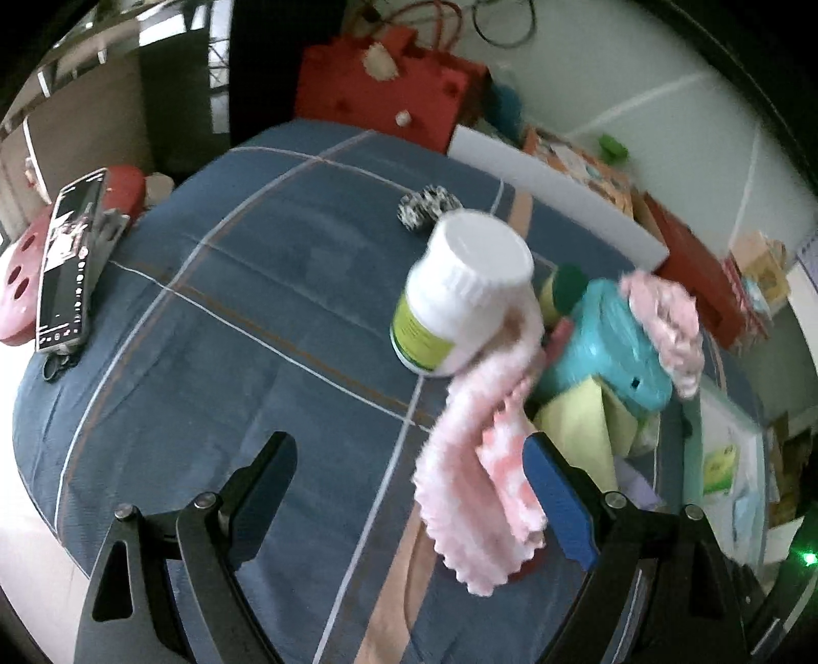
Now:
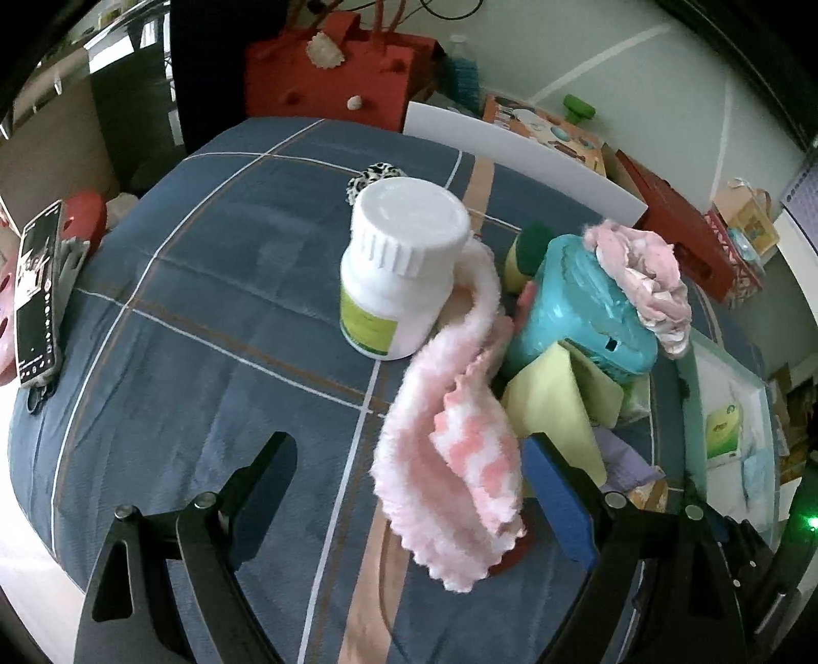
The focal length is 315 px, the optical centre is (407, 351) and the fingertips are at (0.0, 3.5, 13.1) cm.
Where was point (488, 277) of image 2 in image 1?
[533, 310]
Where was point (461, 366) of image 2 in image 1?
[506, 390]
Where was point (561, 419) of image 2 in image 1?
[588, 445]
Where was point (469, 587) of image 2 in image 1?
[490, 591]
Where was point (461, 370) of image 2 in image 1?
[507, 393]
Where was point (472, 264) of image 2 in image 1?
[519, 297]
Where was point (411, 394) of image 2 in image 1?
[460, 411]
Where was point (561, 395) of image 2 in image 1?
[591, 424]
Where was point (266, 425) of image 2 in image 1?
[309, 427]
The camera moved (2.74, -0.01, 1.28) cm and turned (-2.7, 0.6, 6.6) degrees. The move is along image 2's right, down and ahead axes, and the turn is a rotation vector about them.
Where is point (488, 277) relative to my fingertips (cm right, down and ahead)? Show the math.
Match in image 1: (533, 310)
Lens distortion: too large to triangulate
Estimated depth ≈ 16.7 cm
Right of the camera ≈ 4.5 cm
Down from the camera ≈ -4.1 cm
Offset = (right, down, depth) - fingertips = (4.5, -4.1, 16.7) - (0.0, 3.5, 13.1) = (4.5, -7.6, 3.6) cm
Between the fingers? no
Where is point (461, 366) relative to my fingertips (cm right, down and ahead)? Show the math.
Match in image 1: (506, 390)
Lens distortion: too large to triangulate
Estimated depth ≈ 15.2 cm
Right of the camera = (x - centre x) × depth / focal length = (461 - 407) × 15.2 / 315 = 2.6 cm
Down from the camera = (y - centre y) × depth / focal length = (366 - 351) × 15.2 / 315 = 0.7 cm
Offset = (right, down, depth) - fingertips = (2.6, 0.7, 15.2) - (0.0, 3.5, 13.1) = (2.6, -2.8, 2.1) cm
Between the fingers? no
